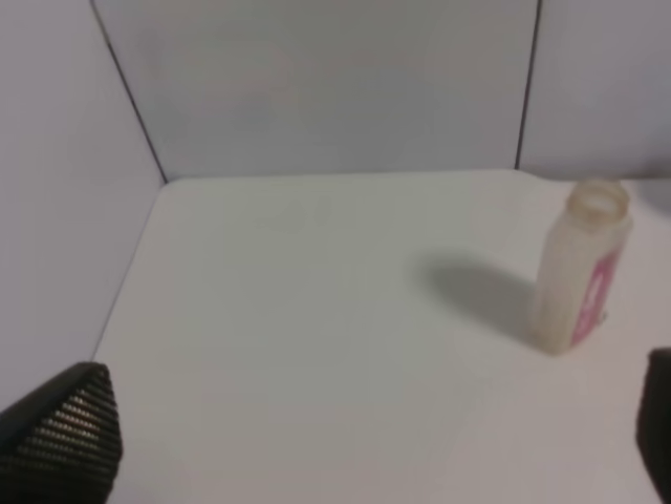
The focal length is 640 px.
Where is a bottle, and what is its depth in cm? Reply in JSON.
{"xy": [582, 273], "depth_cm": 44.3}
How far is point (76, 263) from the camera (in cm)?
55.3
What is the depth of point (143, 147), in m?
0.702
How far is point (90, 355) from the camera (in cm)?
57.0
